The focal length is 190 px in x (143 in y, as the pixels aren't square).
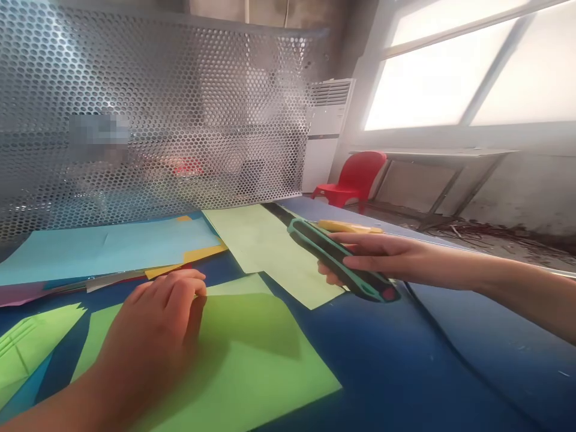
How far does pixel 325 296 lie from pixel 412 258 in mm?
109

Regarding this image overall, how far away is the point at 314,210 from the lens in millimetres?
553

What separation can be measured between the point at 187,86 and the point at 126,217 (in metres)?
0.776

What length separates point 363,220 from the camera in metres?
0.505

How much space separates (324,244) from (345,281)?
5.4cm

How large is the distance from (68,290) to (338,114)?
9.564 ft

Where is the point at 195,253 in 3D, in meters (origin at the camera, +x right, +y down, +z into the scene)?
(-0.151, 0.085, 0.288)

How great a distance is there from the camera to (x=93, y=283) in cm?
19.6

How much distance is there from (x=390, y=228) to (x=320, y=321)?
31.8 cm

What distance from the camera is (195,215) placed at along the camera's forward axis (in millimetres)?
437

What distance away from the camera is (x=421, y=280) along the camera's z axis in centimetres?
21.3

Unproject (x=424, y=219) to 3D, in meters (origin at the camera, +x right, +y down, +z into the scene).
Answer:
(1.189, 0.040, 2.262)

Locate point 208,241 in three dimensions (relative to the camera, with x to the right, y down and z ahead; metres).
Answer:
(-0.145, 0.064, 0.330)

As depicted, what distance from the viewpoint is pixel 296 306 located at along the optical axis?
23.6cm

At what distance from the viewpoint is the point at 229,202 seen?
53.1 centimetres

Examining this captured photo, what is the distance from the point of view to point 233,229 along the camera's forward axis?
1.255 ft

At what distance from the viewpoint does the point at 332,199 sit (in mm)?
2217

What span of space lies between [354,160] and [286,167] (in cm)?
173.8
